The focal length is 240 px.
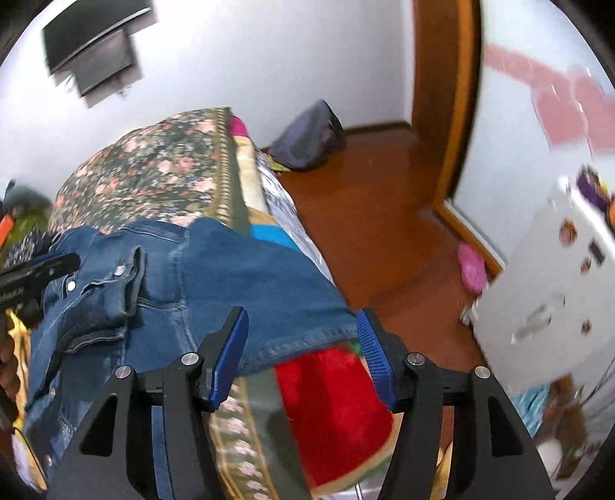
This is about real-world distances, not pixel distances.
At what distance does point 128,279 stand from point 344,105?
1.777m

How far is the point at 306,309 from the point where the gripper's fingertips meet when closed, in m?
0.096

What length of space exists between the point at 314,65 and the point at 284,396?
1691 mm

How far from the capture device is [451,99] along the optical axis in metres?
1.120

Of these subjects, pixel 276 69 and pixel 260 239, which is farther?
pixel 276 69

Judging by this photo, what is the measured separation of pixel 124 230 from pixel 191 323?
21.1cm

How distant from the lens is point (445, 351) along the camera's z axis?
626 millimetres

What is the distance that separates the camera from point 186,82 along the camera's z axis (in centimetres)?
99.9

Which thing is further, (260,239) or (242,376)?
(260,239)

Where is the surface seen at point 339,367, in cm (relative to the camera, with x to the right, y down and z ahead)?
(3.4, 9.6, 18.4)

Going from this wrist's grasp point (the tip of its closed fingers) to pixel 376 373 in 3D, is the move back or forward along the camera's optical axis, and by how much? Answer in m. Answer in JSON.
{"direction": "back", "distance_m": 0.051}

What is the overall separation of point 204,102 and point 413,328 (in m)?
1.586

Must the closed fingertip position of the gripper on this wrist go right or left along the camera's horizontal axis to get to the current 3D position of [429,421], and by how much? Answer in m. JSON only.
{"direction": "right", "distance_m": 0.033}

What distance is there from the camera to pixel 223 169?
577 millimetres

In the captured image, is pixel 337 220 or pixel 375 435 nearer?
pixel 375 435

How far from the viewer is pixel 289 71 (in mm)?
1172

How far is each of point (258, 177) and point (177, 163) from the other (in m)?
0.262

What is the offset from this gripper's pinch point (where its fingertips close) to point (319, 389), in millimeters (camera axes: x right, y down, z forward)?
(14, 68, 34)

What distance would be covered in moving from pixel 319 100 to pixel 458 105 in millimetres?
821

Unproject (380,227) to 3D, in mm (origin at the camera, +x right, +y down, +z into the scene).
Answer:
(363, -122, 1018)

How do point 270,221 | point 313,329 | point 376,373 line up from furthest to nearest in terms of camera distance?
point 270,221, point 313,329, point 376,373

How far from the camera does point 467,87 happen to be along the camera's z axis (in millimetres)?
504

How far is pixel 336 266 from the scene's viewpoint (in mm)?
918

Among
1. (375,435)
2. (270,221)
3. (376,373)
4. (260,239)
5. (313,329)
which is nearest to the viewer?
(376,373)

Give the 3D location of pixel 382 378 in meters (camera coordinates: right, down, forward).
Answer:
(0.029, 0.044, 0.072)

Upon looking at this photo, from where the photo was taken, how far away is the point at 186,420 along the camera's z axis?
46mm

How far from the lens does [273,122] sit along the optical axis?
4.653 ft
